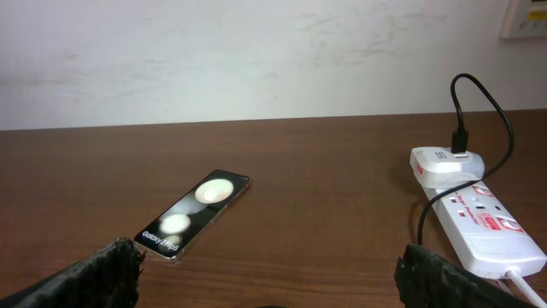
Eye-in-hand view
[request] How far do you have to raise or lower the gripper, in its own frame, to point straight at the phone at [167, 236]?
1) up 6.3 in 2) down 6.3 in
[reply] 2) down 6.3 in
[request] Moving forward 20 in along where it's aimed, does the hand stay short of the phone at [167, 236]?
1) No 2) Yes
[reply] 1) No
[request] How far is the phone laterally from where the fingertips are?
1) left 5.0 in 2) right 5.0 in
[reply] 1) left 5.0 in
